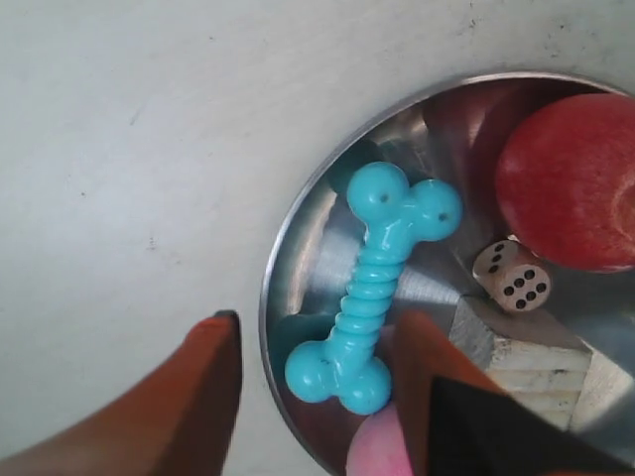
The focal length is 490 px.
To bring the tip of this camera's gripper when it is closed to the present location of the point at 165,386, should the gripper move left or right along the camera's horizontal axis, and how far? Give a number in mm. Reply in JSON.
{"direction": "left", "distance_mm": 26}

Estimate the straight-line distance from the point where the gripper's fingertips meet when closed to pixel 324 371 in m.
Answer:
0.131

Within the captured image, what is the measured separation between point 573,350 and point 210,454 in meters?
0.195

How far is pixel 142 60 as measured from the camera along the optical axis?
0.753 feet

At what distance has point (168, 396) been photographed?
78mm

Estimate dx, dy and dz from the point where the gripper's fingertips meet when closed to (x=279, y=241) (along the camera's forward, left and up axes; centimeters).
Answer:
(12.2, 2.0, 1.9)

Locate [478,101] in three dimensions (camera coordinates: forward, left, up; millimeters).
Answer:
(232, -77, 54)

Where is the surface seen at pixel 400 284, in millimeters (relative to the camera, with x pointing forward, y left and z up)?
(259, -45, -36)

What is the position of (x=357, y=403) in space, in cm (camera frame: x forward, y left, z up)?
(24.4, -2.1, -9.3)

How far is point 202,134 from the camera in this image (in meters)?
0.239

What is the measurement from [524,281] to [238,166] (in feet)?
0.494

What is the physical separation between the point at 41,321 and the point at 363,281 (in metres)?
0.169

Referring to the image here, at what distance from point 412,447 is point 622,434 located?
0.834 ft

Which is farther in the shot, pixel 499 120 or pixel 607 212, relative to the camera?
pixel 499 120

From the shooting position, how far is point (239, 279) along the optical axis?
25.8 cm

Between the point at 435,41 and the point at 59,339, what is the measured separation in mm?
244

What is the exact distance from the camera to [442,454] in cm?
8.4

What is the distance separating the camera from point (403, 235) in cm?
22.6

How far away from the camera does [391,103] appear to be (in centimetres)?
24.0

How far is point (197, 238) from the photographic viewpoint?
25.1cm

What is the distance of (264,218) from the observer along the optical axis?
0.822 ft

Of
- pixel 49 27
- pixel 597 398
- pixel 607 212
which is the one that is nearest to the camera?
pixel 607 212

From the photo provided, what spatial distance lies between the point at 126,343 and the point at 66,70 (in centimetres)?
14.1

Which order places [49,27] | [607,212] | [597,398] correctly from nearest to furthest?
[607,212] < [49,27] < [597,398]

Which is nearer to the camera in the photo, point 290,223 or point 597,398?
point 290,223

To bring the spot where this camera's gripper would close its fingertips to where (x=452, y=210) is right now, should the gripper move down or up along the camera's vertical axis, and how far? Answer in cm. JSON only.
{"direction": "up", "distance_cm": 3.4}
